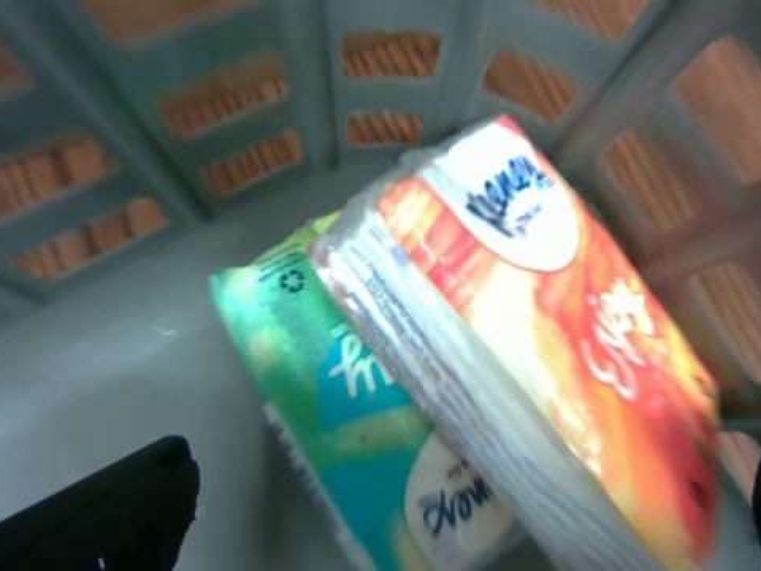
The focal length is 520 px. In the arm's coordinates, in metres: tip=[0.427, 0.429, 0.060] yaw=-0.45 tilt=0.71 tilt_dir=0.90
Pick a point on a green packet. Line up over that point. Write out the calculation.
Green packet: pixel (376, 459)
Going straight down, the gripper lands at: (441, 466)
Error right in the picture ≈ -0.013 m
Error up in the picture ≈ 0.001 m
Picture right, in the arm's axes = (cos(yaw), sin(yaw)) = (cos(-0.45), sin(-0.45)) = (0.900, -0.435)
Picture up, in the arm's axes = (-sin(yaw), cos(yaw)) = (0.435, 0.900)
Move = error right · picture right + error up · picture up = -0.013 · (0.900, -0.435) + 0.001 · (0.435, 0.900) = (-0.011, 0.007) m
Target = tip + move = (0.427, 0.429) + (-0.011, 0.007) = (0.416, 0.436) m
Distance to move = √((-0.011)² + 0.007²) = 0.013 m
Lined up to begin with (within 0.02 m)? 0.013 < 0.02, so yes
